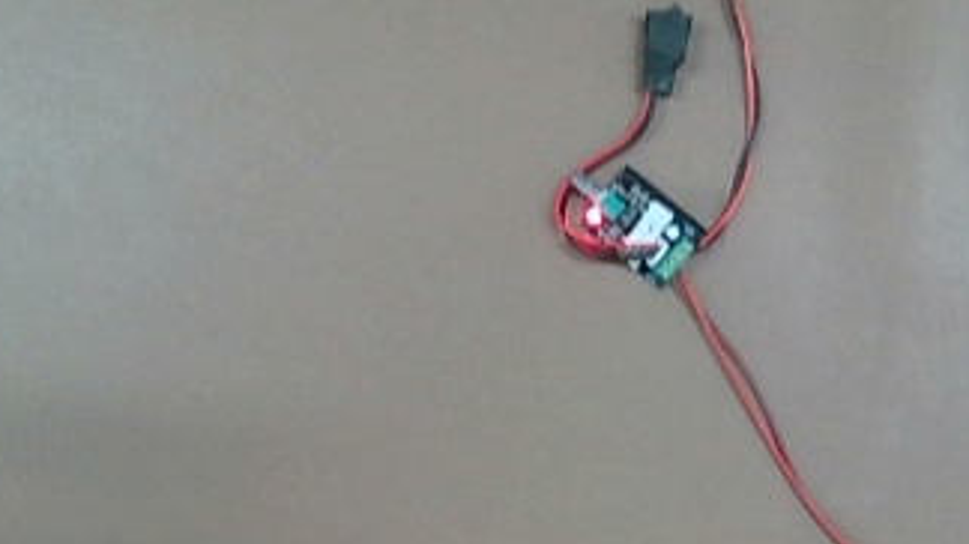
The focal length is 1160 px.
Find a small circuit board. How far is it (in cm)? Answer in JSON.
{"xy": [632, 216], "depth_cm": 53.4}
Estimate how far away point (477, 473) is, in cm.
55.8
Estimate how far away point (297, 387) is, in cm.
55.3
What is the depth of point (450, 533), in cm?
56.1
